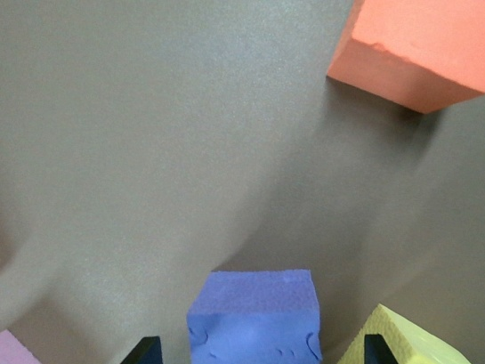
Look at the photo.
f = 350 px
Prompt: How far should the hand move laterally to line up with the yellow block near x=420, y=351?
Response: Right: 7.4 centimetres

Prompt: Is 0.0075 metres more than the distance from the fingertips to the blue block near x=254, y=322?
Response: No

